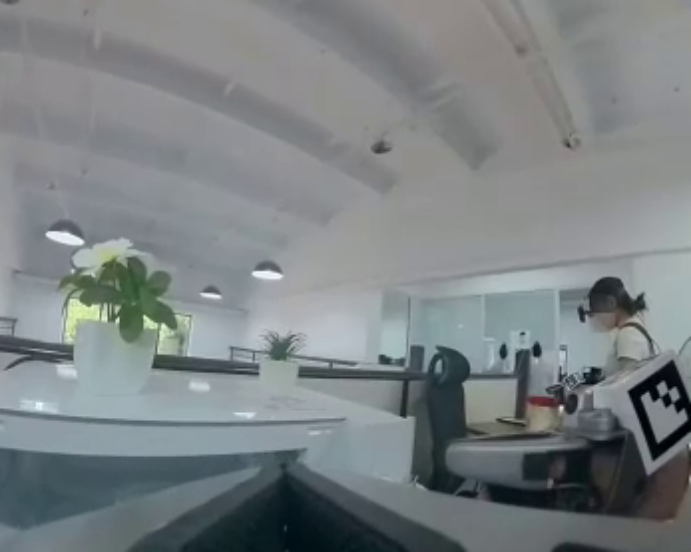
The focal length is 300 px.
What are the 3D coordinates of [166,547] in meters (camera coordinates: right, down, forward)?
(-0.034, 0.056, 0.040)

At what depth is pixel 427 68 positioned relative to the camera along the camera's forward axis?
2632mm

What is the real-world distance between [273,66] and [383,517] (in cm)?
342.1

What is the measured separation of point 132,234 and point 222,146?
2.71m

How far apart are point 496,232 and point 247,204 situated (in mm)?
3583

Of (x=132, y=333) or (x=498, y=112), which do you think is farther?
(x=498, y=112)

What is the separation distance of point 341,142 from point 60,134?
3.62 metres

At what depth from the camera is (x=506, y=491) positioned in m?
0.17

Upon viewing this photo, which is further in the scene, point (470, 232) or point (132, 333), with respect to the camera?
point (470, 232)

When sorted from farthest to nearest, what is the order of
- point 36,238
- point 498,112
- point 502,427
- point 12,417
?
point 36,238
point 498,112
point 502,427
point 12,417

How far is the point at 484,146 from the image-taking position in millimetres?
3526

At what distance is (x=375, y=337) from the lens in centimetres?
474.2

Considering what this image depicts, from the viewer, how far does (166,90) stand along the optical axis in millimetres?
2619

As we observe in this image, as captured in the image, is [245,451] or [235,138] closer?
[245,451]

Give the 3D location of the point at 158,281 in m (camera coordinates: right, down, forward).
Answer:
(-0.174, 0.002, 0.248)

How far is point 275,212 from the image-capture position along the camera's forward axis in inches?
193.40

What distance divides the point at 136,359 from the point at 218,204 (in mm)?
4875

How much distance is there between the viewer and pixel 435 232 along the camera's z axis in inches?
163.63

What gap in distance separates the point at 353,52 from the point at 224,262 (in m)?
4.40

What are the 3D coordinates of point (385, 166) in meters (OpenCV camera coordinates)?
(0.564, -1.485, 4.100)

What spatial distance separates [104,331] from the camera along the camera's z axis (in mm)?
198

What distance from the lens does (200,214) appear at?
4.69 metres

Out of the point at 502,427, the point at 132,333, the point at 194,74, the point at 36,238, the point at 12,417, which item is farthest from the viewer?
the point at 36,238
